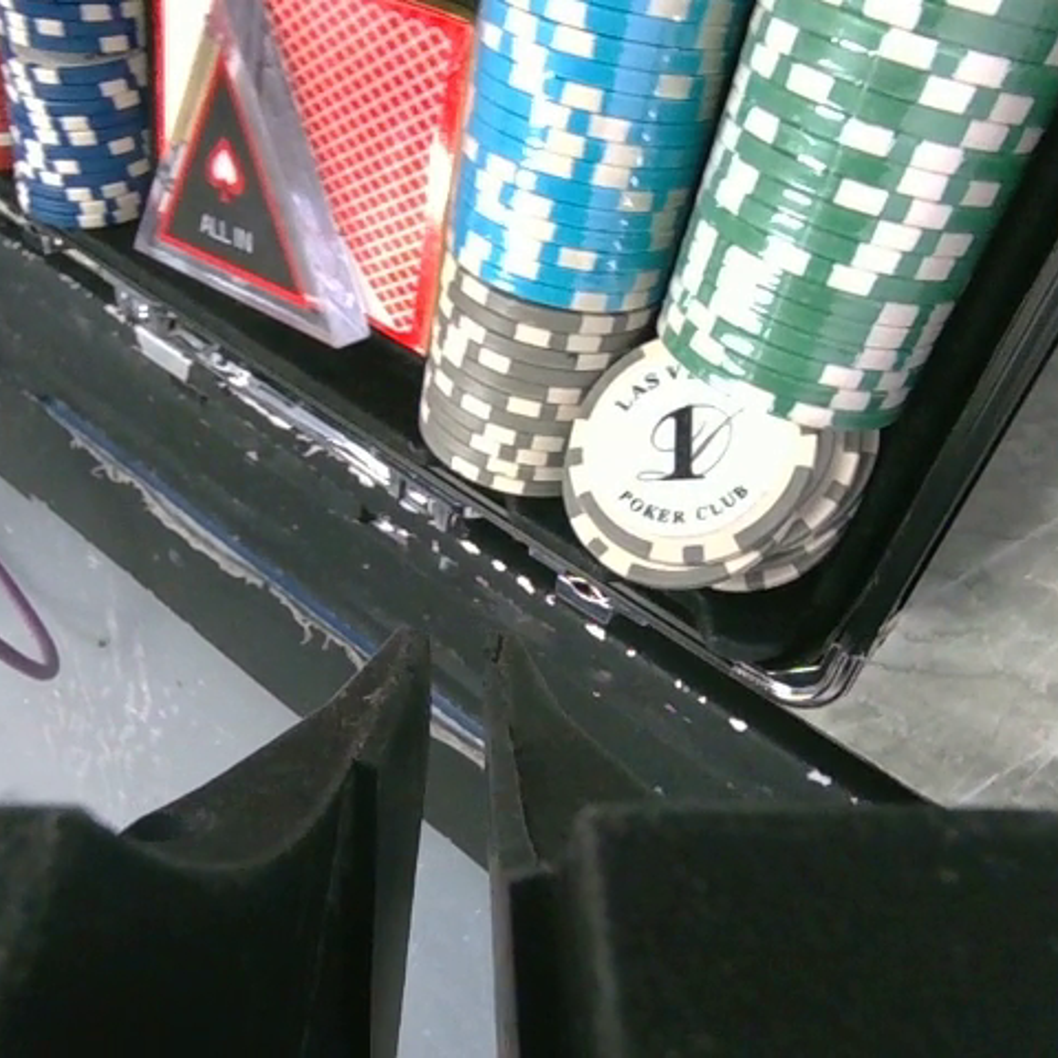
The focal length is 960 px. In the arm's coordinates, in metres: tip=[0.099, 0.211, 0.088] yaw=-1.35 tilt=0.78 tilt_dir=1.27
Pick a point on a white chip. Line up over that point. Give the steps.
White chip: pixel (688, 463)
Where the gripper would land: (593, 551)
Gap right in the image ≈ 0.017 m
Gap up in the image ≈ 0.023 m
Image right, in the arm's axes = (cos(yaw), sin(yaw)) = (cos(-1.35), sin(-1.35)) = (0.219, -0.976)
Image up, in the arm's axes = (-sin(yaw), cos(yaw)) = (0.976, 0.219)
Move = gap right × image right + gap up × image up = 0.017 × (0.219, -0.976) + 0.023 × (0.976, 0.219) = (0.026, -0.012) m
New position = tip + move = (0.099, 0.211) + (0.026, -0.012) = (0.125, 0.199) m
Distance to move = √(0.026² + (-0.012)²) = 0.029 m
Lined up already (within 0.02 m)? 0.029 ≥ 0.02, so no
